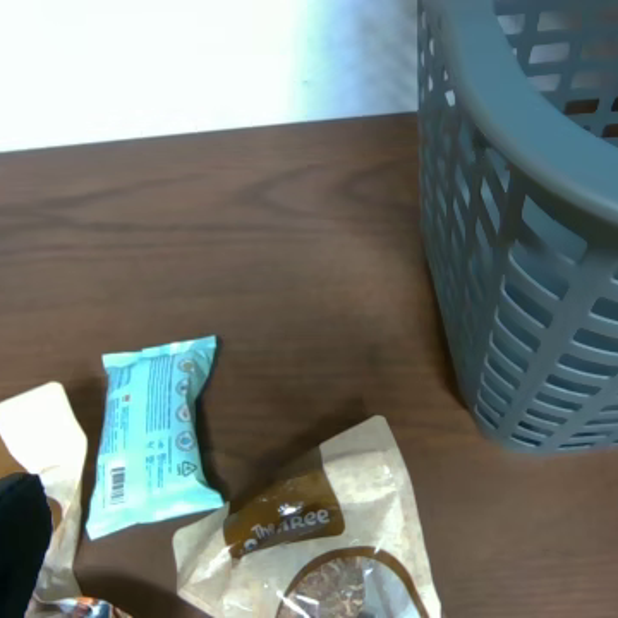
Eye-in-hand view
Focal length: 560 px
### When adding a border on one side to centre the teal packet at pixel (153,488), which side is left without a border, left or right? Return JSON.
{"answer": "right"}

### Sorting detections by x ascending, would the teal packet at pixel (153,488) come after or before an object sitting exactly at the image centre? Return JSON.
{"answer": "before"}

